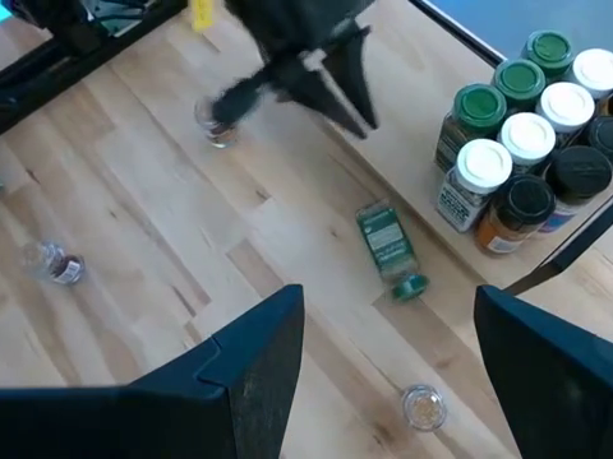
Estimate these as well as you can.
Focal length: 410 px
1. Set the gripper width for the white lid at (x=485, y=161): how wide is it?
a: 66 mm
b: 44 mm
c: 98 mm
d: 30 mm
b
2. What is the distance between the white lid at (x=485, y=161) and the green-lidded spice jar at (x=474, y=120), measured point to point?
a: 41 mm
b: 106 mm
c: 66 mm
a
